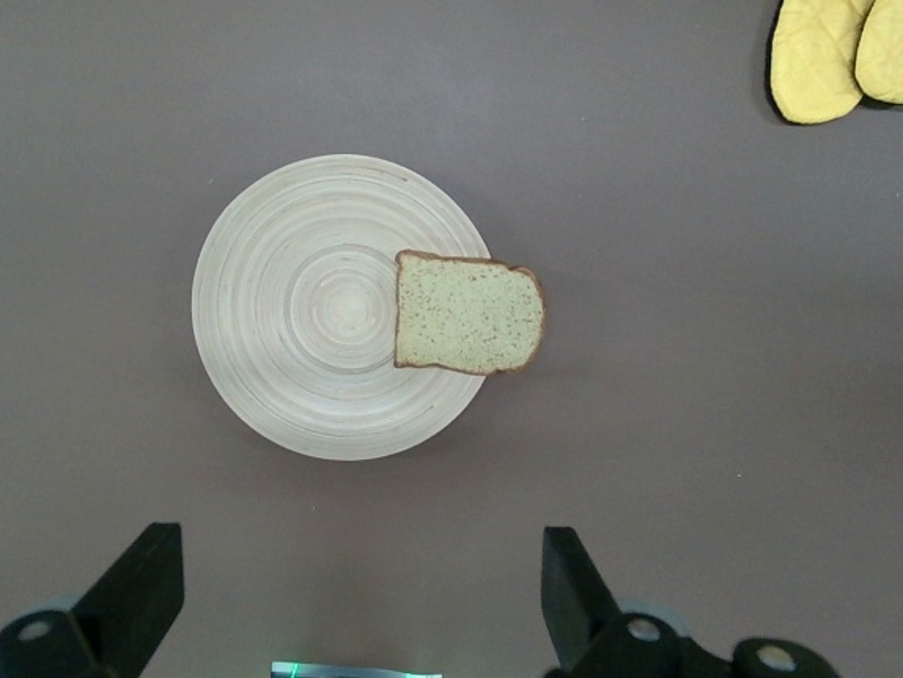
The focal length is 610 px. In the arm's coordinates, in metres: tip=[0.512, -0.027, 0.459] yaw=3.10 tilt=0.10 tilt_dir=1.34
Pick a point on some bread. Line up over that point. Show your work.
Bread: at (466, 316)
Where the gripper would land: (402, 290)
Gap right in the image ≈ 0.061 m
Gap up in the image ≈ -0.022 m
Image right, in the arm's axes = (cos(yaw), sin(yaw)) = (cos(3.10), sin(3.10)) = (-0.999, 0.042)
Image up, in the arm's axes = (-sin(yaw), cos(yaw)) = (-0.042, -0.999)
Move = gap right · image right + gap up · image up = 0.061 · (-0.999, 0.042) + (-0.022) · (-0.042, -0.999) = (-0.060, 0.025) m
Goal = tip + move = (0.512, -0.027) + (-0.060, 0.025) = (0.452, -0.002) m
Length of the move = √((-0.060)² + 0.025²) = 0.065 m
Lined up before the move (within 0.02 m)? 0.065 ≥ 0.02, so no
